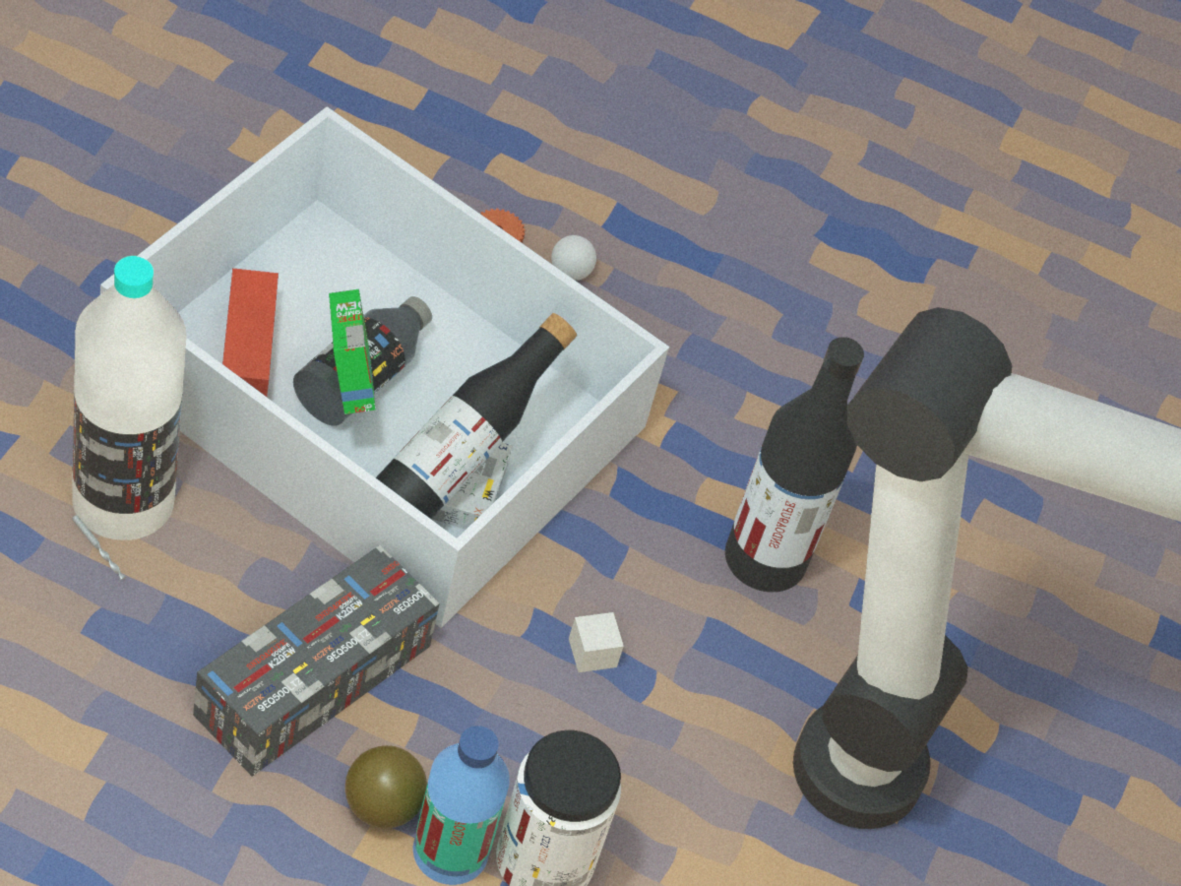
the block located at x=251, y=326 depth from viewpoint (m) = 2.42
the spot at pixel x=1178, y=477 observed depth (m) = 2.00
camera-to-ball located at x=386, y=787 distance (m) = 2.16
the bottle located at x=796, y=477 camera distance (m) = 2.27
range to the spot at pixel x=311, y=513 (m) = 2.35
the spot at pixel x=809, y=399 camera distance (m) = 2.24
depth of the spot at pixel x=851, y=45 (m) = 2.84
